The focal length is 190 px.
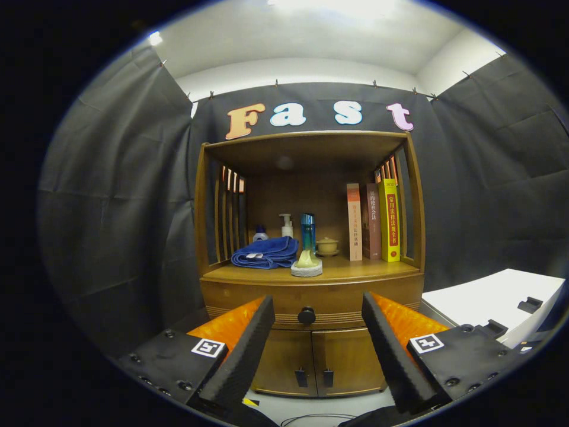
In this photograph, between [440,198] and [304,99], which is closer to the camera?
[440,198]

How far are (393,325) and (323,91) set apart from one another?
1.58 meters

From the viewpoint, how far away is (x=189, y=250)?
114.3 cm

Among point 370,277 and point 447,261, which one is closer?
point 370,277

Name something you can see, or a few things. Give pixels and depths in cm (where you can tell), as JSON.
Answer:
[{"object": "small lidded cup", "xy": [326, 245], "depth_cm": 69.0}, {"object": "dark round knob", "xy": [306, 315], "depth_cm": 35.7}, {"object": "folded blue towel", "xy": [266, 252], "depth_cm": 57.3}, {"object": "wooden cabinet", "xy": [309, 290], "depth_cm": 39.9}, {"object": "white table", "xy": [492, 299]}, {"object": "pump bottle", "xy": [286, 226], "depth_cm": 77.6}]

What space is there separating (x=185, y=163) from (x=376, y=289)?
1.38 meters

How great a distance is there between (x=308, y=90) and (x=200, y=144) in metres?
0.91

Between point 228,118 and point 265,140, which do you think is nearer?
point 265,140

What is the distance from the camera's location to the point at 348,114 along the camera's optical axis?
1089 millimetres

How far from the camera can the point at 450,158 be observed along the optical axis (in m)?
0.90

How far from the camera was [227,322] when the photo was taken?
3.91 inches

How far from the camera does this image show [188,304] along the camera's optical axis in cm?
102.3

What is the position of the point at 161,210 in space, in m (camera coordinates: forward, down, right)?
(1.022, -0.028, -0.763)

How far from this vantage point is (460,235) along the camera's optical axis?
0.83 m

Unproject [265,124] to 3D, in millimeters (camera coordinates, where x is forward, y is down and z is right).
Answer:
(1171, -681, -146)

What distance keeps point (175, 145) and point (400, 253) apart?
147.6 centimetres

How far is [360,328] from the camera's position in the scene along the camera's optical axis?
0.37m

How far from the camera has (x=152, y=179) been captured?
0.96 meters
